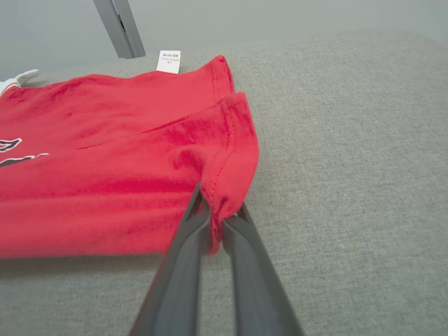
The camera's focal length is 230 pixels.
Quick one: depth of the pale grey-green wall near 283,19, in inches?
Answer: It's 22.6 in away.
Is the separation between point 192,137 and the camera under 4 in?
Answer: No.
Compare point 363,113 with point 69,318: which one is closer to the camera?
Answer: Point 69,318 is the nearer one.
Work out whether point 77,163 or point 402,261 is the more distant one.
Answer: Point 77,163.
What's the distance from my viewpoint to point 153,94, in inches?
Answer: 9.2 in from the camera.
